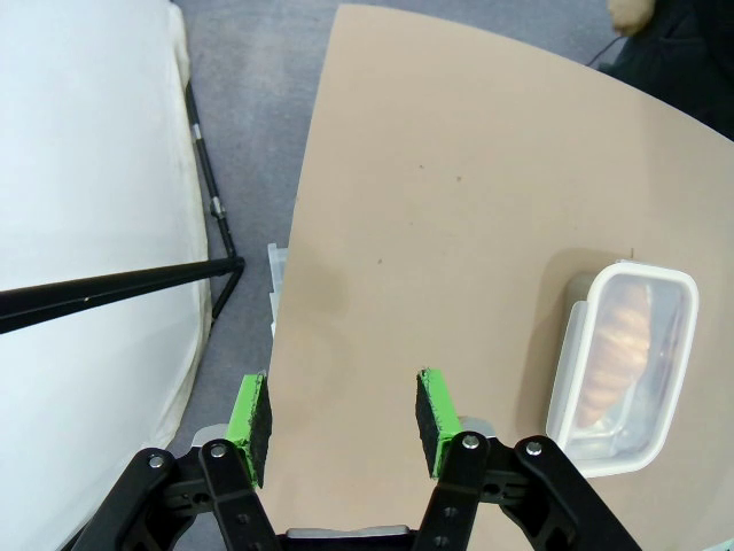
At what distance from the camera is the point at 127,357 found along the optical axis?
897 millimetres

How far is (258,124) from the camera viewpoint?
1.226m

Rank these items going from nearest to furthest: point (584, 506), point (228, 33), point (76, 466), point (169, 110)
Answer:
1. point (584, 506)
2. point (76, 466)
3. point (169, 110)
4. point (228, 33)

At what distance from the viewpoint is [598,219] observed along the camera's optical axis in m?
0.341

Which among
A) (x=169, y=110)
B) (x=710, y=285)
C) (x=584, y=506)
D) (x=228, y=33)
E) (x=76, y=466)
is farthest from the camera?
(x=228, y=33)

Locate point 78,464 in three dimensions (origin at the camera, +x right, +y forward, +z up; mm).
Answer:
(-698, 765, -441)

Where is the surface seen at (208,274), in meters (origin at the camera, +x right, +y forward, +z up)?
(-0.348, 0.869, 0.015)

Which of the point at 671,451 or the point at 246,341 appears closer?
the point at 671,451

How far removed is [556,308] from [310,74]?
45.02 inches

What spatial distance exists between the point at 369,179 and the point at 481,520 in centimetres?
35.0

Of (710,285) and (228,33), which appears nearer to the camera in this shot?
(710,285)

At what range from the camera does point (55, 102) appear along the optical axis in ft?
1.967

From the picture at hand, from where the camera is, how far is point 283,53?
1.194 m

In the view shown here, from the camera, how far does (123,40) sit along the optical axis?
2.664 ft

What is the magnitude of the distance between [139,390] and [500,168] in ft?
3.431

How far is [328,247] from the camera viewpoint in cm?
33.6

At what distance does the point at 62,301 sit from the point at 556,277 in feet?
1.661

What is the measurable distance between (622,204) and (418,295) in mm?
218

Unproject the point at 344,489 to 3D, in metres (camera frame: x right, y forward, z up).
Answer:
(-0.021, 0.358, -0.195)

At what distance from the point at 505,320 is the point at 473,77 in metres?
0.214

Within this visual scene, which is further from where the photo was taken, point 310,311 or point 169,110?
point 169,110

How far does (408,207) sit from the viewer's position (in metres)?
0.334

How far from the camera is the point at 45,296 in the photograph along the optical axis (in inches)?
13.42
